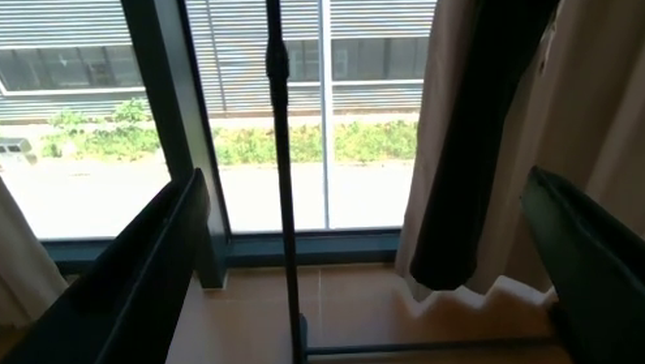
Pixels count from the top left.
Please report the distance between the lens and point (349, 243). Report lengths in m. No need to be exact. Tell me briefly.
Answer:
The camera is 1.5 m from point (349, 243).
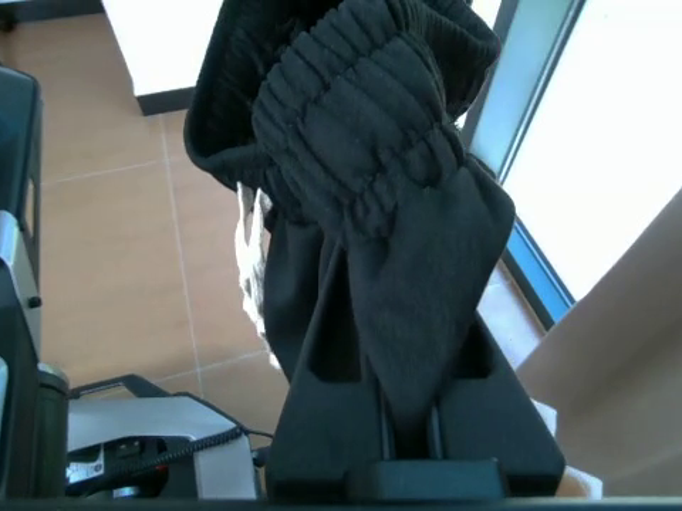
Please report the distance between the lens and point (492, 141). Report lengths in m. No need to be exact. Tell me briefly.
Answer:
The camera is 1.3 m from point (492, 141).
